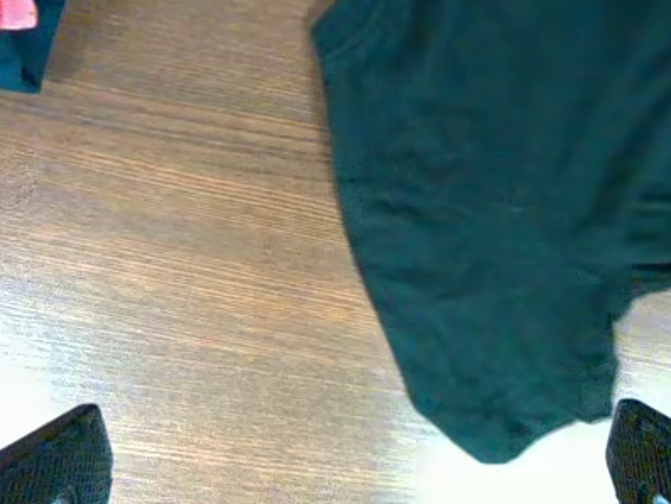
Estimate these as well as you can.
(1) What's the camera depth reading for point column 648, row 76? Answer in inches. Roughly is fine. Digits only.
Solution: 12
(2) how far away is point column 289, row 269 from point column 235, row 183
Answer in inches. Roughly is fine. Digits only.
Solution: 2
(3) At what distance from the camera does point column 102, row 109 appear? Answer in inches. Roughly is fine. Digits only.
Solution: 12
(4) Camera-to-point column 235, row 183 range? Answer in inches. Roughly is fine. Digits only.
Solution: 12
